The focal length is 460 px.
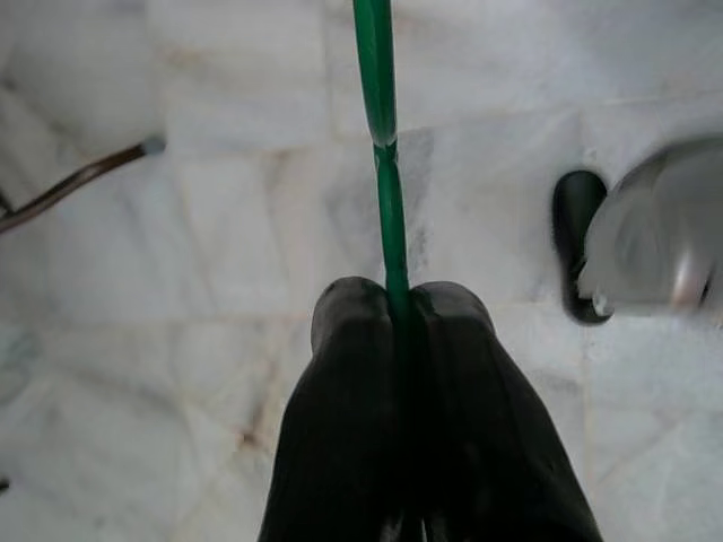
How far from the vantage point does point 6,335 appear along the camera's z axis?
0.903m

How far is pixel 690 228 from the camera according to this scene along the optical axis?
0.677 feet

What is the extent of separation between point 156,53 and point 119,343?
51.9cm

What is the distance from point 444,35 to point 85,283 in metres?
0.747

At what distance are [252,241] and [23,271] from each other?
1.668 feet

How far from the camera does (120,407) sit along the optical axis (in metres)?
0.863

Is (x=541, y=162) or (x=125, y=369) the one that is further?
(x=125, y=369)

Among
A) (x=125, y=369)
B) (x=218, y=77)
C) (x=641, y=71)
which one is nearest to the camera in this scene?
(x=641, y=71)

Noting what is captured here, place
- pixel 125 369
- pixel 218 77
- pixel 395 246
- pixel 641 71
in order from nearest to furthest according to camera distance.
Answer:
pixel 395 246 → pixel 641 71 → pixel 218 77 → pixel 125 369

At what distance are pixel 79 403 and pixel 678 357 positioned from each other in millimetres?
1017

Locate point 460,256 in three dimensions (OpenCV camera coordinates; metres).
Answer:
(0.130, -0.019, 0.621)

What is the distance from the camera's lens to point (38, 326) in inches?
34.67

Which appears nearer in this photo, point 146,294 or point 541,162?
point 541,162

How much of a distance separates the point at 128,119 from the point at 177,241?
245 millimetres

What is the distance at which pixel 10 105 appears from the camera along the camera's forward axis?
855 mm

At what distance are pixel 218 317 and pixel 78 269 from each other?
0.986 ft

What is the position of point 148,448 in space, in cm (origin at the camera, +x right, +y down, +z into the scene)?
(-41.1, 33.9, 86.2)

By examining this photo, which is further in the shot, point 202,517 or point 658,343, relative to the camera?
point 202,517

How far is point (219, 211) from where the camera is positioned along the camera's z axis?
71.1 cm

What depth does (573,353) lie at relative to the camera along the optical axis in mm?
604

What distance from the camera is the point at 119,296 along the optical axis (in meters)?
0.826

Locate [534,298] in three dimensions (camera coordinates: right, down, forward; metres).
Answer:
(0.226, 0.037, 0.604)

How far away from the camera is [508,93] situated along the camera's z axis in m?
0.557
